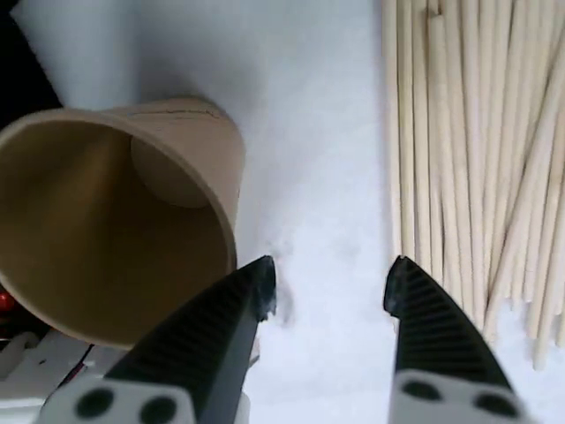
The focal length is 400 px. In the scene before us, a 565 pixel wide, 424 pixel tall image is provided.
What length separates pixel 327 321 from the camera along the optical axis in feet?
0.734

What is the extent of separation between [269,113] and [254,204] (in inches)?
1.77

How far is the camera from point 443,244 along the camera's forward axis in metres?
0.201

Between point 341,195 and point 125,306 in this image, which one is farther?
point 341,195

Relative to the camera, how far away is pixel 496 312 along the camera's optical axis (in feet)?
0.695

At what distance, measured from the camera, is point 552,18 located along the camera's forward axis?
15.5 cm

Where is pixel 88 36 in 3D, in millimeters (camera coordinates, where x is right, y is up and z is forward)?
(-84, 73, 166)

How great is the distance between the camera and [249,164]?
0.187 meters

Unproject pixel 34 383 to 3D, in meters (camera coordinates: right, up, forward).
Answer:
(-0.107, -0.072, 0.167)

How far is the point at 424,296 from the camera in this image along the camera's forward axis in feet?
0.365

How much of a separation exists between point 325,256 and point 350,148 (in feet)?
0.191

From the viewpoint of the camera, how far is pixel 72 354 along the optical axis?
0.181 m

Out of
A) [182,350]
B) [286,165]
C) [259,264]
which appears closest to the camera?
[182,350]

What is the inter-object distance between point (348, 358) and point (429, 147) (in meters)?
0.130

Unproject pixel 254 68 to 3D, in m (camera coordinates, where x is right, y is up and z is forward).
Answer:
(-0.015, 0.061, 0.169)

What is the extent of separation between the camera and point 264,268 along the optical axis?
0.134 meters

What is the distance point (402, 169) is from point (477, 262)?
0.063m

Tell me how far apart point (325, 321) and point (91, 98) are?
162 millimetres

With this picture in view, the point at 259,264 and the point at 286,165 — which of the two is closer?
the point at 259,264

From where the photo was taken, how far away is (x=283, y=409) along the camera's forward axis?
0.254 m

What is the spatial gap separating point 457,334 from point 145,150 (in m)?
0.150

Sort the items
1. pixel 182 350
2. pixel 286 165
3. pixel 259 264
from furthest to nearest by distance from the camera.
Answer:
pixel 286 165 > pixel 259 264 > pixel 182 350

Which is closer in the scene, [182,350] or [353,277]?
[182,350]
